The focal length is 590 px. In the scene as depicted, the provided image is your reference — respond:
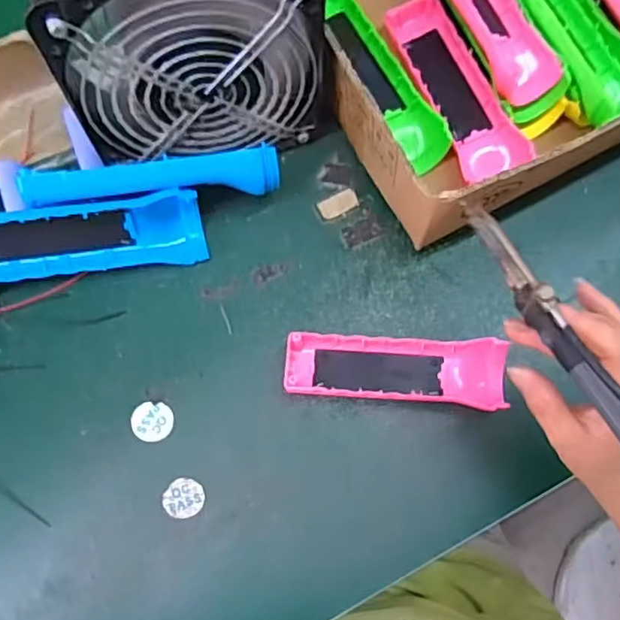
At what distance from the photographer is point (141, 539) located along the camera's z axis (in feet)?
1.284

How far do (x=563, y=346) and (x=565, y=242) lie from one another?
0.192 metres

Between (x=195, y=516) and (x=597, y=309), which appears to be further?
(x=195, y=516)

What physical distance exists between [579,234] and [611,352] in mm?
206

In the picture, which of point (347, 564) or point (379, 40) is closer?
point (347, 564)

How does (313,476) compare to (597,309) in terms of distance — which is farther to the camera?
(313,476)

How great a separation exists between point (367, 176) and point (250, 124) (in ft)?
0.303

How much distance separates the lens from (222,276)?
45.1 cm

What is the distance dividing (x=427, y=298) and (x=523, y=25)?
203mm

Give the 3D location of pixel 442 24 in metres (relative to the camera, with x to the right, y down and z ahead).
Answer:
(0.104, -0.204, 0.488)

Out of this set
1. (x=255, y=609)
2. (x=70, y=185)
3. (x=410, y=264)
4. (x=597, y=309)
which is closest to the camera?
(x=597, y=309)

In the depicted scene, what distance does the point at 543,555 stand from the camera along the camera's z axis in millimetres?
1054

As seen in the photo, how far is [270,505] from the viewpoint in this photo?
397 mm

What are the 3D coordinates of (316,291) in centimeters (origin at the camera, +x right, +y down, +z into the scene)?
(0.8, -0.9, 44.8)

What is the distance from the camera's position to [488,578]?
1.417ft

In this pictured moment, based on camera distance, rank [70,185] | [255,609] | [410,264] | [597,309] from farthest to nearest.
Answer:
1. [410,264]
2. [70,185]
3. [255,609]
4. [597,309]

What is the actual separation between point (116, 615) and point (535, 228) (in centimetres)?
41.4

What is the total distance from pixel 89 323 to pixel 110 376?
0.040 meters

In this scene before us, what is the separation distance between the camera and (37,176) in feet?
1.336

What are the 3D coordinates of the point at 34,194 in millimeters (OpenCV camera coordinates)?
(-162, -62, 411)

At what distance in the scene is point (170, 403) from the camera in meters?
0.423

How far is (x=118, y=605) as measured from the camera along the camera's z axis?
1.240ft

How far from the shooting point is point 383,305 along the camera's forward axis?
0.446m
